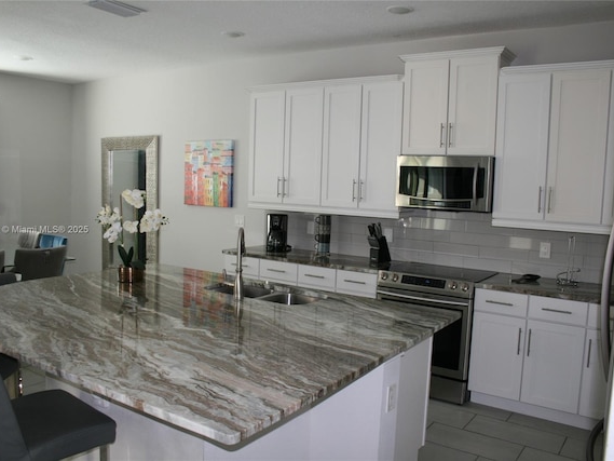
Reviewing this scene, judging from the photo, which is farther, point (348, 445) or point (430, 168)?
point (430, 168)

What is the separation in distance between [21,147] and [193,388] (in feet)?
20.6

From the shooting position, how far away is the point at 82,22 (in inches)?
173

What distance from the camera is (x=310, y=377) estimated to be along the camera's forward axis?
1904 millimetres

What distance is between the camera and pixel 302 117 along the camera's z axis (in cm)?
490

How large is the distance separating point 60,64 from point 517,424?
5634 millimetres

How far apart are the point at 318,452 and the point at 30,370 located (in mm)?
2794

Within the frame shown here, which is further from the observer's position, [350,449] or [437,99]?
[437,99]

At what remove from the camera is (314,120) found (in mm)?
4830

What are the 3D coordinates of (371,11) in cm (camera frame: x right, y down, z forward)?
(45, -153, 393)

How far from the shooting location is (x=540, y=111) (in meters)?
3.87

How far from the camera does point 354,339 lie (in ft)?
7.73

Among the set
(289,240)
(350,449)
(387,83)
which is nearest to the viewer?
(350,449)

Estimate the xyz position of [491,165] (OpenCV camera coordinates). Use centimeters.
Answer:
(131, -46, 401)

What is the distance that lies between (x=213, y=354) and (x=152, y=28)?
335 centimetres

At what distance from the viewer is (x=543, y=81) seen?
3848 mm

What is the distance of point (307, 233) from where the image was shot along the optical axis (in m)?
5.40

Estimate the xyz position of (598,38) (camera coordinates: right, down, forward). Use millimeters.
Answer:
(2065, -1362, 4010)

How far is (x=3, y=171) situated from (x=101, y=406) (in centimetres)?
547

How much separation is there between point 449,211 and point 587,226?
93 centimetres

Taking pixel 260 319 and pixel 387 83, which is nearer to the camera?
pixel 260 319

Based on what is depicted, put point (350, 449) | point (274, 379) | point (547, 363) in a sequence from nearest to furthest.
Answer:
point (274, 379)
point (350, 449)
point (547, 363)

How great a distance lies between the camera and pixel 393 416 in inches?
94.1
